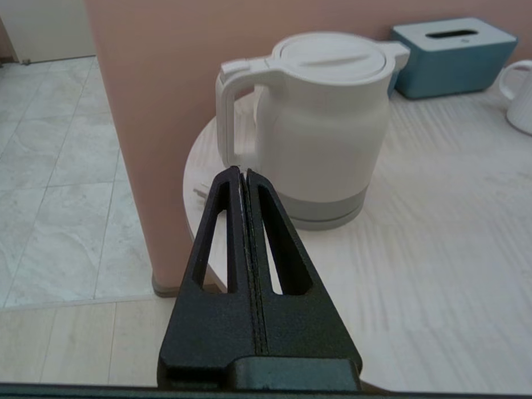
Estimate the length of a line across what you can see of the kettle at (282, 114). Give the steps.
Real span ≈ 17.8 cm
Edge pixels: (215, 94), (381, 145)
Apparent span = sqrt((381 - 215)^2 + (145 - 94)^2) = 174 px
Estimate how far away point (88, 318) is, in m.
1.18
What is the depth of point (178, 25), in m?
0.66
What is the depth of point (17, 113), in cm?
206.3
